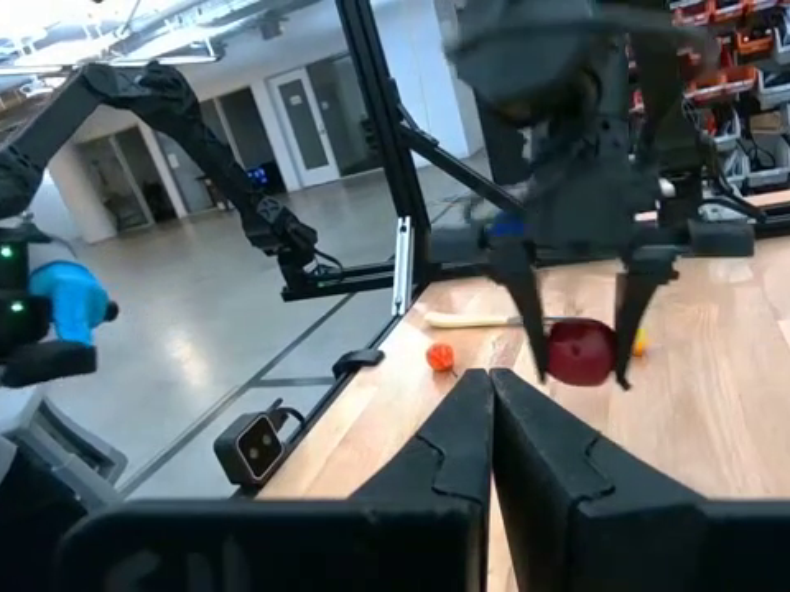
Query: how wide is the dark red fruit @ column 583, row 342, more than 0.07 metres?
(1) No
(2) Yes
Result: 1
